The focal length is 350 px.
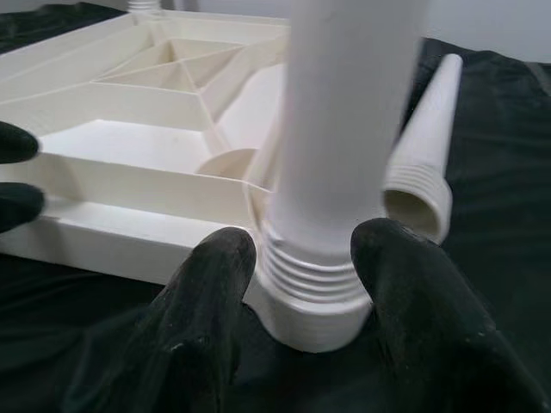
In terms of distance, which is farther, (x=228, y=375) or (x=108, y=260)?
(x=108, y=260)

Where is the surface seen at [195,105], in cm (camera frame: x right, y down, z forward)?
(-6.6, -7.9, 28.8)

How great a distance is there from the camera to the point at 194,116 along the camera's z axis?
28.8cm

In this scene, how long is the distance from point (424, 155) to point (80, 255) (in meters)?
0.201

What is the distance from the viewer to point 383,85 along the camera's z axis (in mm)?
86

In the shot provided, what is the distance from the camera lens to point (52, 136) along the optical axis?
27.5cm

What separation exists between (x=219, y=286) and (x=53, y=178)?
174mm

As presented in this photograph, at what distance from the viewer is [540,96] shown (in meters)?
0.359

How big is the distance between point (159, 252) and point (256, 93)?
21.1 cm

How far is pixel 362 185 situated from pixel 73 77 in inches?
13.32

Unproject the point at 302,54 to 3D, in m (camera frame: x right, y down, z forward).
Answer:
(0.007, -0.036, 0.085)

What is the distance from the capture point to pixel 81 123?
0.292m

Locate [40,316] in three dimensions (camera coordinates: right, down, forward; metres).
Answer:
(-0.102, 0.050, 0.151)

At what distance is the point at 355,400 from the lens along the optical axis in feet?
0.402

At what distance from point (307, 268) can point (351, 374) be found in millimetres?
47

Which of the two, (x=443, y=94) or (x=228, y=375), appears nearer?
(x=228, y=375)

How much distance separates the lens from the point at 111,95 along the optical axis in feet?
0.980

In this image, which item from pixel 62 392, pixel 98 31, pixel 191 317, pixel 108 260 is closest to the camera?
pixel 191 317

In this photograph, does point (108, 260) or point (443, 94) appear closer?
point (108, 260)

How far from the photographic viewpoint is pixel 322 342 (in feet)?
0.453

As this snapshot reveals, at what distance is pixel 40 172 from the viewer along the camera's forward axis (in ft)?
0.649

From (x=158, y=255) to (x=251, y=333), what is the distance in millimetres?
56

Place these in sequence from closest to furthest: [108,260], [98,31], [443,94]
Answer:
1. [108,260]
2. [443,94]
3. [98,31]
